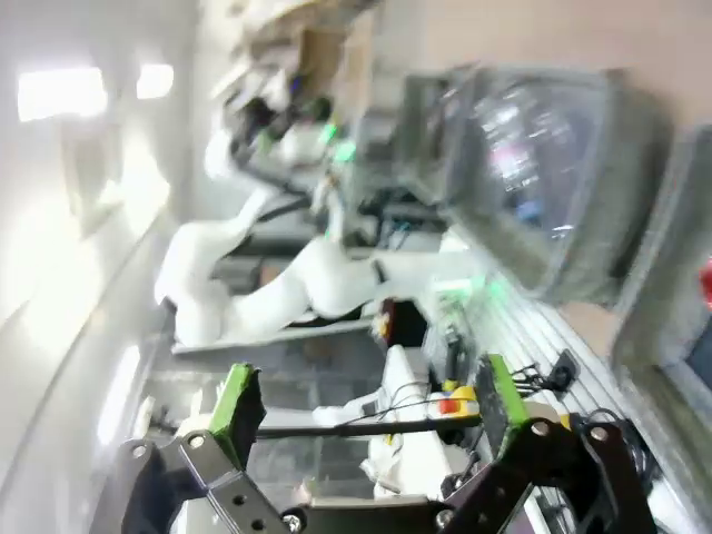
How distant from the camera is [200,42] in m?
3.942

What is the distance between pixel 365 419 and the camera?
1.233 metres

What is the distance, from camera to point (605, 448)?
8.5cm

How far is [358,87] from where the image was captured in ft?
6.689

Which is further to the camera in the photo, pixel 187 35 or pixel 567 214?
pixel 187 35

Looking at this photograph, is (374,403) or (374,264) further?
(374,403)

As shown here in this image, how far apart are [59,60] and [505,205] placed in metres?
2.532

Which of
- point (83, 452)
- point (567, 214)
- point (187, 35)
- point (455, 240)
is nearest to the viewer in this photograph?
point (567, 214)

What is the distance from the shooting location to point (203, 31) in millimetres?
3891

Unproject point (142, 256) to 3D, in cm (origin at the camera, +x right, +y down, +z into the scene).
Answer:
(-187.1, -17.0, 320.9)

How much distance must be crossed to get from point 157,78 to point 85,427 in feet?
9.941

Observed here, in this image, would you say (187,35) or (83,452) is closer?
(83,452)

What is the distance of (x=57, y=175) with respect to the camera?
1863 millimetres

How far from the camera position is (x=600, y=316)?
0.394m

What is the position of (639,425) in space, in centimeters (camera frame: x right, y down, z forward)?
(21.5, 11.4, 24.0)

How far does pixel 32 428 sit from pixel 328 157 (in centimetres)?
238.9

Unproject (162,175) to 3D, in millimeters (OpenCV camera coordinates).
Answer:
(-1896, -985, 3574)

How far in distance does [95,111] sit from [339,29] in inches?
67.73

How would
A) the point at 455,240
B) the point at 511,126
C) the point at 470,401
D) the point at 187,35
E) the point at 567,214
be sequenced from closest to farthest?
the point at 567,214, the point at 511,126, the point at 470,401, the point at 455,240, the point at 187,35

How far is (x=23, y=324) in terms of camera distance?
5.254 ft

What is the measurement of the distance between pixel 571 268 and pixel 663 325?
0.105 metres

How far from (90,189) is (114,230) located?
0.443 m

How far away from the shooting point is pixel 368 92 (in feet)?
6.714
